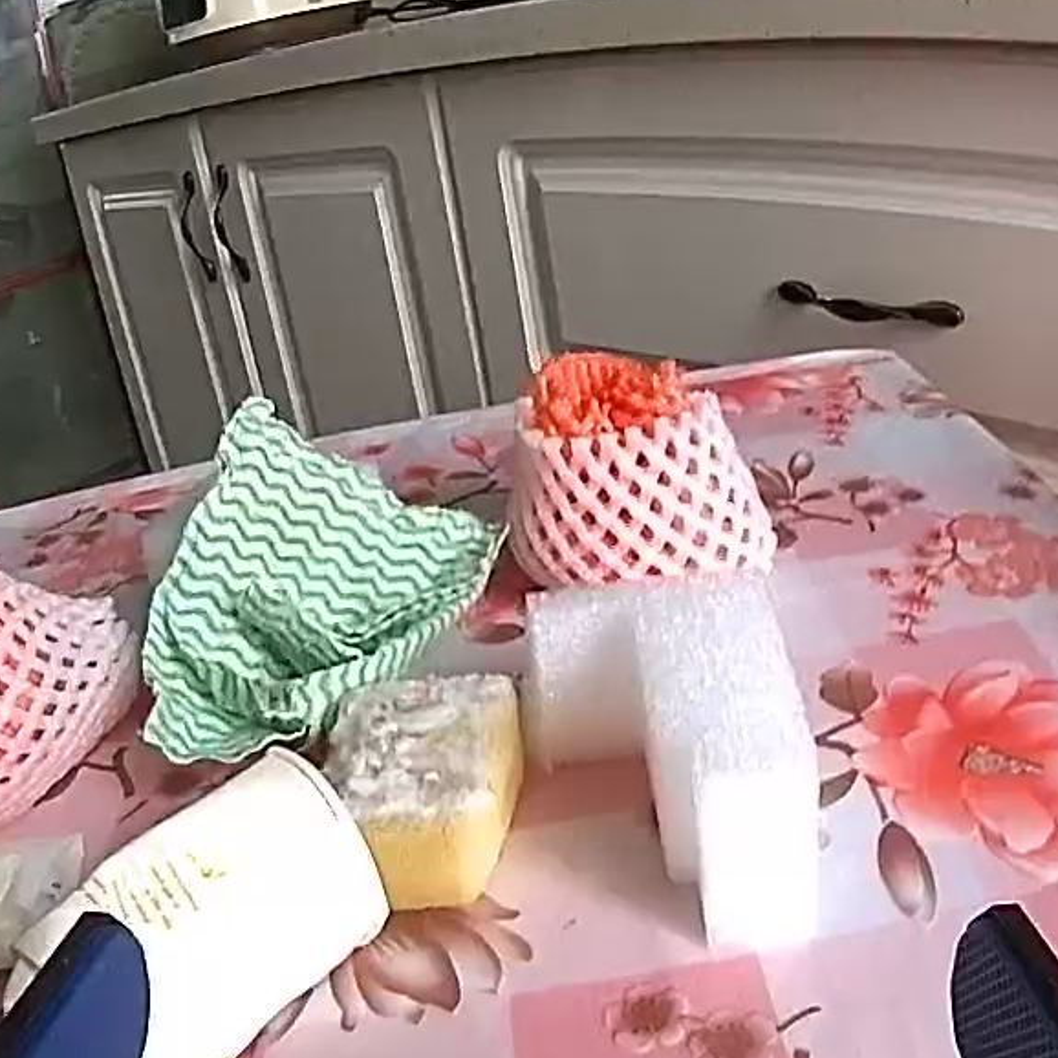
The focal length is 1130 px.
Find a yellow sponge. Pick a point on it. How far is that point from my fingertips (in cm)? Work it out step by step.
Where the fingertips would meet: pixel (560, 943), depth ~ 12.9 cm
Yellow sponge: pixel (427, 755), depth ~ 28.0 cm
Forward = object depth - fingertip depth = 28.0 - 12.9 = 15.1 cm
Right of the fingertips ~ -3.2 cm
Down from the fingertips ~ -0.6 cm
Distance = sqrt(forward**2 + right**2 + down**2) = sqrt(15.1**2 + (-3.2)**2 + (-0.6)**2) = 15.4 cm
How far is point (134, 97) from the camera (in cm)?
109.8
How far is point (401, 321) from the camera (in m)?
1.011
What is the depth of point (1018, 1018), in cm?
9.6
